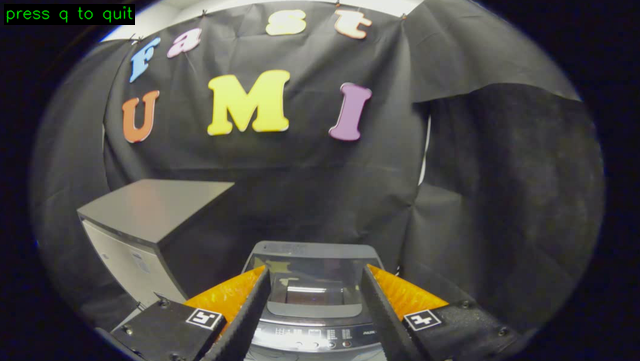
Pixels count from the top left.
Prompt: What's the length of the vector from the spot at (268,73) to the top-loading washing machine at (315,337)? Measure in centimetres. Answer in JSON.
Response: {"result_cm": 99.0}

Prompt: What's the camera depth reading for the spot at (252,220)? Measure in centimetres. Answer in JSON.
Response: {"result_cm": 90.5}

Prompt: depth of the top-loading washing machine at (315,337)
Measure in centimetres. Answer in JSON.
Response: {"result_cm": 25.0}

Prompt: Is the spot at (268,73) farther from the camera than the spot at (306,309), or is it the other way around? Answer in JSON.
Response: {"result": "spot at (268,73)"}

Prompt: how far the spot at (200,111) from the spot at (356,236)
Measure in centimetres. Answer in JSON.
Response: {"result_cm": 102.0}

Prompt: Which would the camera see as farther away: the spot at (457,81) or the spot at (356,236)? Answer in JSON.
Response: {"result": "spot at (356,236)"}

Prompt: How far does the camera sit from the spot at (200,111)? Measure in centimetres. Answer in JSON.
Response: {"result_cm": 70.2}

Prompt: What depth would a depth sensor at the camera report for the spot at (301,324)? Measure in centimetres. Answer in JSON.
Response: {"result_cm": 28.2}

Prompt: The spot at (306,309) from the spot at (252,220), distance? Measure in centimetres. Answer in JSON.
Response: {"result_cm": 66.5}

